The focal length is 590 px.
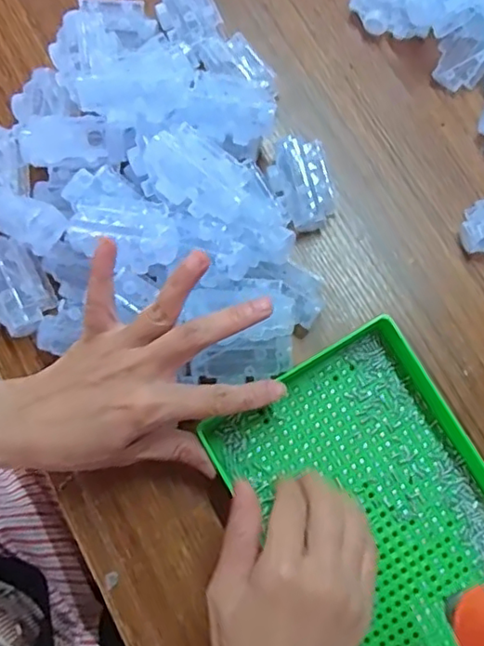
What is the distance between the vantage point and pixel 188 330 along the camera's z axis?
0.340 m

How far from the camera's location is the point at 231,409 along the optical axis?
36.1 cm

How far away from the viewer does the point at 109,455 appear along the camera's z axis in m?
0.358

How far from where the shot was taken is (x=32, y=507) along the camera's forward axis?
500 millimetres

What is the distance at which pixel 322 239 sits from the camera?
44.9cm

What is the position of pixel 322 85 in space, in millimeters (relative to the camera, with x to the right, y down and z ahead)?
(68, -197, 475)

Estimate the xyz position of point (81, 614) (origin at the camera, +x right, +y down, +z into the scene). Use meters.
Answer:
(-0.125, 0.229, 0.495)

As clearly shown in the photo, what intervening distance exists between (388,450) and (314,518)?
9.0cm

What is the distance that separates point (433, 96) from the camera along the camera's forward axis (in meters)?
0.465

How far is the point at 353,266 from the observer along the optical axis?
440 millimetres

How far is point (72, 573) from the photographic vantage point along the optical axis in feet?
1.623

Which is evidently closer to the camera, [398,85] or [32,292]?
[32,292]

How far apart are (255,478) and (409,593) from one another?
0.398 feet

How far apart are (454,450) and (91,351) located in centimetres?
24.6

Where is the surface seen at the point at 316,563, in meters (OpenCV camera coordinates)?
(0.040, 0.125, 0.316)

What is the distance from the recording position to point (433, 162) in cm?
45.8

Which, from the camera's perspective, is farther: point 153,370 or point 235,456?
point 235,456

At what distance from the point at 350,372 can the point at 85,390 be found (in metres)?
0.177

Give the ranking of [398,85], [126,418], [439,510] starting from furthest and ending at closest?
[398,85] → [439,510] → [126,418]

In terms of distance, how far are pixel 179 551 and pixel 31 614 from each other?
159mm

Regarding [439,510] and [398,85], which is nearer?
[439,510]

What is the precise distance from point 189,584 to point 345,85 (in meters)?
0.391

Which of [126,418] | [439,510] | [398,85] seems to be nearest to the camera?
[126,418]
